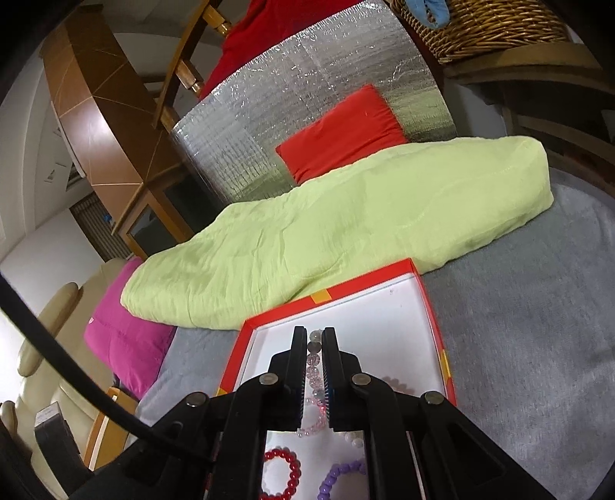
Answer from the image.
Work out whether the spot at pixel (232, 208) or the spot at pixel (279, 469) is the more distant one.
The spot at pixel (232, 208)
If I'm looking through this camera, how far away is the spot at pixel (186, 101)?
78.2 centimetres
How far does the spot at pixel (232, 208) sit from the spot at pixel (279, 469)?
68.8 centimetres
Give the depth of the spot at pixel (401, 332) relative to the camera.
22.6 centimetres
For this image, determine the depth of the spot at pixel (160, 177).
77.3 centimetres
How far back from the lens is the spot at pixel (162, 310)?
42.3 centimetres
